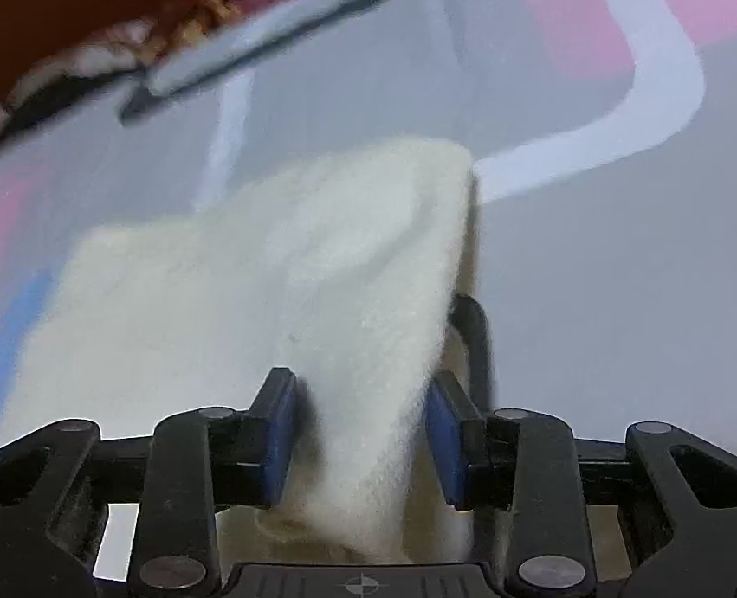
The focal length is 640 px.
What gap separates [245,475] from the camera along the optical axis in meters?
0.098

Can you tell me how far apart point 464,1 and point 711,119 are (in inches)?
6.42

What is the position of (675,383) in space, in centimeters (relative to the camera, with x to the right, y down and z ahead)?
(7.8, 2.3, 15.0)

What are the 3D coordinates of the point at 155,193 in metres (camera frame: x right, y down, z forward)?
(-0.119, -0.057, 0.342)

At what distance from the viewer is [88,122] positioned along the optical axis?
455 millimetres

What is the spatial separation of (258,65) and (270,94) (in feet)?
0.144

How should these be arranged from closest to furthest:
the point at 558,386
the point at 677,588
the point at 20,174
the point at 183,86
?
1. the point at 677,588
2. the point at 558,386
3. the point at 183,86
4. the point at 20,174

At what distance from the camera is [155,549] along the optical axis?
0.208 ft

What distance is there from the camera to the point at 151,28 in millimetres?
1151

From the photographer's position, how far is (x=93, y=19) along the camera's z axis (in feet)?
4.041

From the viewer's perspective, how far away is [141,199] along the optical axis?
1.137 ft

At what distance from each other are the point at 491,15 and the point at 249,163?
14.1 cm

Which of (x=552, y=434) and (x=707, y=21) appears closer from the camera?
(x=552, y=434)

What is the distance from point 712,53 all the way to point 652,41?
28 millimetres

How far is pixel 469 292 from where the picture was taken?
198 mm

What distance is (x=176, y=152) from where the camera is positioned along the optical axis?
0.358 metres

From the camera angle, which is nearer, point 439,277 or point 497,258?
point 439,277

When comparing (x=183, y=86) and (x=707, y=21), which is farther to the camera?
(x=183, y=86)

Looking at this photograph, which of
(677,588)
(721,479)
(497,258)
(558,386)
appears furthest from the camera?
(497,258)

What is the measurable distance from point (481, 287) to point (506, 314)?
0.013 meters

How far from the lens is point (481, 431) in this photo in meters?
0.102

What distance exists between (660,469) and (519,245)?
0.423 feet

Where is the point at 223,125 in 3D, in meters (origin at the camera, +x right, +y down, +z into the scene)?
(-0.083, -0.097, 0.349)
